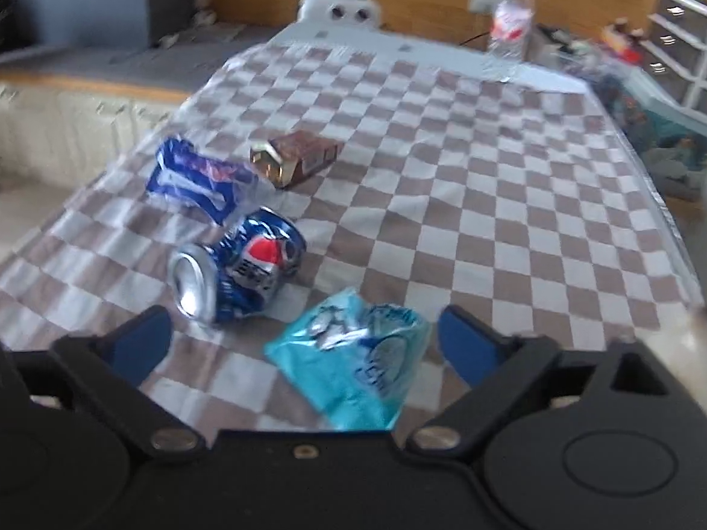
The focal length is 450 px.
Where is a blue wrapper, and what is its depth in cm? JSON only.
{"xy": [351, 356], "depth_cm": 26.0}
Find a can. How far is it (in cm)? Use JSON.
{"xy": [227, 280], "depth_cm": 29.9}
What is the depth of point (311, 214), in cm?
43.0
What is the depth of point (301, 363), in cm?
28.3
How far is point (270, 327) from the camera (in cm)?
32.3
